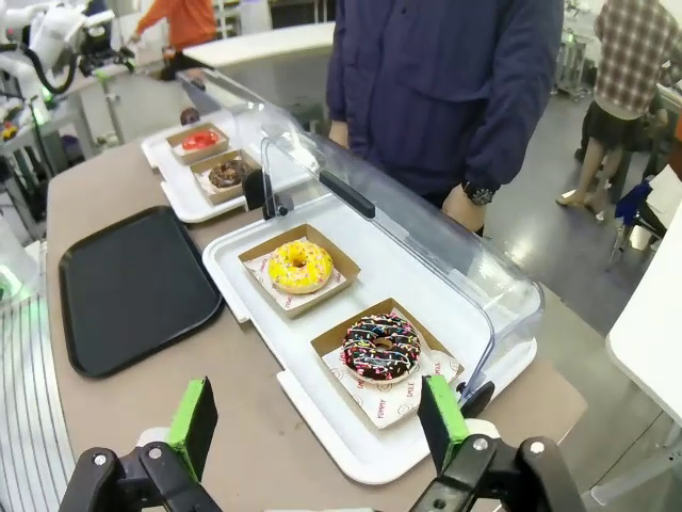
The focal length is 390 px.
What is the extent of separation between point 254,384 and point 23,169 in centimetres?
278.2

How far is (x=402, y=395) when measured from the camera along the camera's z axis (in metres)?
0.436

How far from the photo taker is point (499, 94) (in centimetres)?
57.6

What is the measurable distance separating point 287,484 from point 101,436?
0.248 m

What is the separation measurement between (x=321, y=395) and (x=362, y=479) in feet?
0.396

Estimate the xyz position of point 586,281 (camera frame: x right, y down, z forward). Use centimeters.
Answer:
(125.3, 8.8, 168.9)

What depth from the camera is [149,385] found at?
44.7cm

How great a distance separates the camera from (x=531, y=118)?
58.7 cm

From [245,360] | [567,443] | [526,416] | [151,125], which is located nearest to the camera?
[526,416]

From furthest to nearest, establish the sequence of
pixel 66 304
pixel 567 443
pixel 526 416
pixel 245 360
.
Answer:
pixel 567 443 → pixel 66 304 → pixel 245 360 → pixel 526 416

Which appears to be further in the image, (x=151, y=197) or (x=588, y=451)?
(x=588, y=451)

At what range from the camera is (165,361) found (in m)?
0.476

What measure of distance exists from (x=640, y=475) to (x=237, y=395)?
79.9 centimetres

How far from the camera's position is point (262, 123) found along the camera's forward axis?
0.633m

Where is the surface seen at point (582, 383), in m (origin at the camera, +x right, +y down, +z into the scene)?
(0.936, 0.464, 1.240)

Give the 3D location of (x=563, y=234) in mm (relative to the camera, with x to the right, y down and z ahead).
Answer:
(1278, -172, 1960)

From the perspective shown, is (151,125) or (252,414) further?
(151,125)

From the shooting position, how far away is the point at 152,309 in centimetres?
53.9

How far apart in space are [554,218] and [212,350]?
2.186m

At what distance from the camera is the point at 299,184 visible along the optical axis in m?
0.626

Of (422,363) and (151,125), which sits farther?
(151,125)

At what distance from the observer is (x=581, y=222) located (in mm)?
2042

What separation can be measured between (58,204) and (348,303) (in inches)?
30.40
